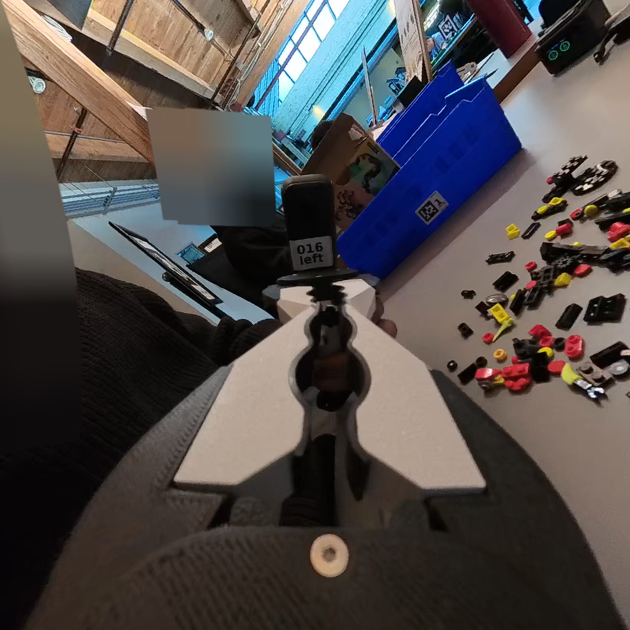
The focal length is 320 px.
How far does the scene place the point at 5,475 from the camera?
0.623 ft

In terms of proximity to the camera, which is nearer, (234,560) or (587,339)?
(234,560)

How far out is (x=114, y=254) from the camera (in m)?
3.928

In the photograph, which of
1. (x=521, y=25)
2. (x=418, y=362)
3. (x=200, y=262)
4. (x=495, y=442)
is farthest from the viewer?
(x=200, y=262)

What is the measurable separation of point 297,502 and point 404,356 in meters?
0.211

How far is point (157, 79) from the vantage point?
4.230 meters

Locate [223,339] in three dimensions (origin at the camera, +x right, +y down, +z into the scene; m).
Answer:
(-0.122, 0.037, 0.437)

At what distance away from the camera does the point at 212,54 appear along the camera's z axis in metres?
4.981

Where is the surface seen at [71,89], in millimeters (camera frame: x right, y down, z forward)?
(-1243, -1144, 1806)

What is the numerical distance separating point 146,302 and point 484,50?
14.805ft

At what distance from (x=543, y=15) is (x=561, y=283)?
1.840ft

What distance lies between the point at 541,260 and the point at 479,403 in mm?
133

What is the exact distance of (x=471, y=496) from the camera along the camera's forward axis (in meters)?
0.059

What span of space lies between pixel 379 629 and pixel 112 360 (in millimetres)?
313

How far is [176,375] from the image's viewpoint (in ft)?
1.107

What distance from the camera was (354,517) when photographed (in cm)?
22.7

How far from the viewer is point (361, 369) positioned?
9.7 centimetres

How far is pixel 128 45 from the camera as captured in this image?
3457mm

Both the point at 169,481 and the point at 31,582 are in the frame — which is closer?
the point at 169,481

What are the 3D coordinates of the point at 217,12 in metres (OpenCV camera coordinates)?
(-1.236, -3.889, 4.523)

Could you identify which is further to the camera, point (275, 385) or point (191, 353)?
point (191, 353)

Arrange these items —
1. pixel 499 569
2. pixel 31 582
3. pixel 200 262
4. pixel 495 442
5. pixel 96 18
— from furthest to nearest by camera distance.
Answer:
1. pixel 96 18
2. pixel 200 262
3. pixel 31 582
4. pixel 495 442
5. pixel 499 569

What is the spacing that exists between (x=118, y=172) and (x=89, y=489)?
18.567 ft
